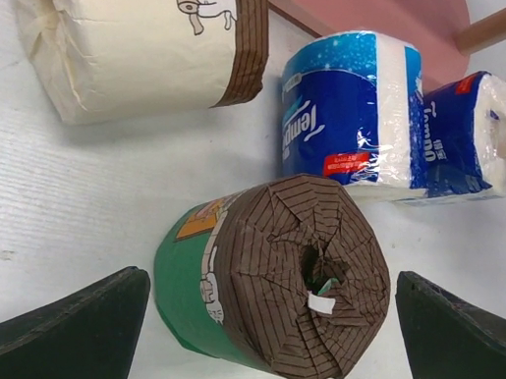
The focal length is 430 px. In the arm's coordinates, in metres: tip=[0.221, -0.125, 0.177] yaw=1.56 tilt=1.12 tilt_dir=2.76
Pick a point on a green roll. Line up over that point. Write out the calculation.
Green roll: pixel (273, 281)
Spot straight below the gripper: (128, 275)
Offset right in the picture ≈ 0.038 m
Offset up in the picture ≈ -0.002 m
Picture right, in the arm's axes = (cos(yaw), sin(yaw)) = (cos(1.56), sin(1.56)) = (0.011, 1.000)
Picture up, in the arm's axes = (-sin(yaw), cos(yaw)) = (-1.000, 0.011)
Move = offset right × picture right + offset up × picture up = 0.038 × (0.011, 1.000) + (-0.002) × (-1.000, 0.011) = (0.002, 0.038) m
New position = tip + move = (0.221, -0.125) + (0.002, 0.038) = (0.223, -0.087) m
Length of the move = √(0.002² + 0.038²) = 0.038 m
Lined up before the move (within 0.02 m)? 0.038 ≥ 0.02, so no
